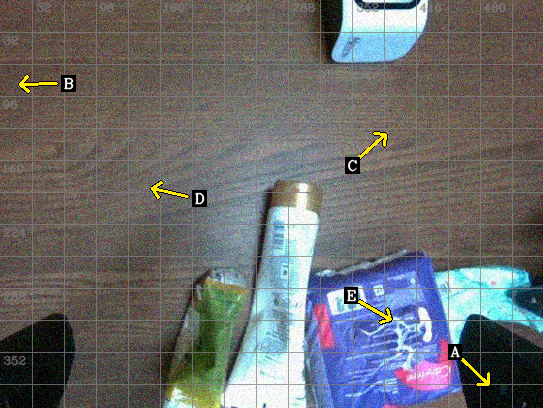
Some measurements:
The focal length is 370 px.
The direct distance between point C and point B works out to 38 cm.
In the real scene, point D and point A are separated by 33 cm, point to point.
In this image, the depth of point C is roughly 41 cm.
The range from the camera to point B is 35 cm.
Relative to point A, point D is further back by 28 cm.
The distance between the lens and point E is 32 cm.
